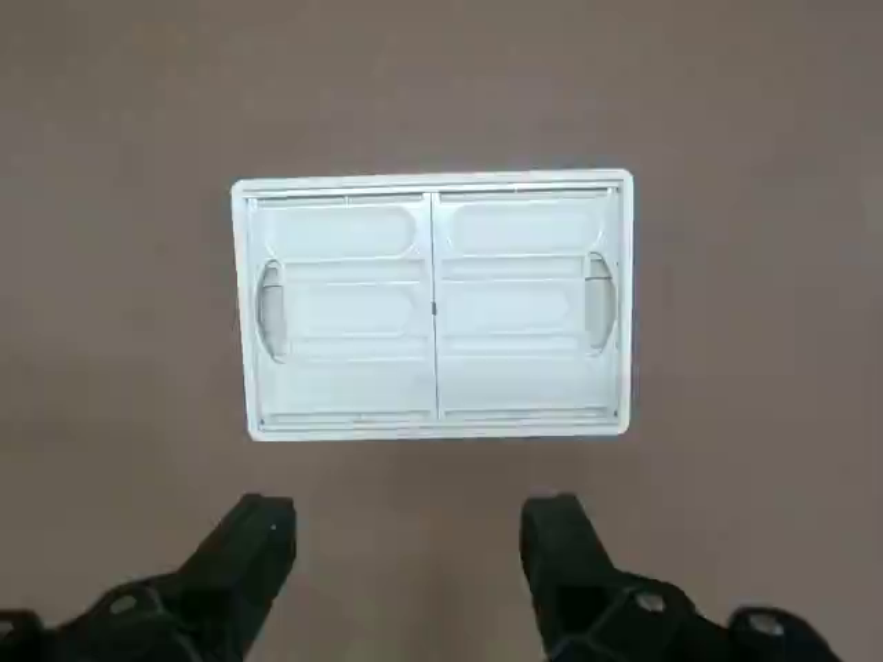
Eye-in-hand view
[request] What's the physical length of the white folding storage box?
[reply] 42.0 centimeters
[request] Is the white folding storage box small enough across to fit a 39 centimeters opening? Answer yes or no.
[reply] yes
[request] If I'm looking through this camera, how far away is the white folding storage box?
[reply] 57.7 centimeters
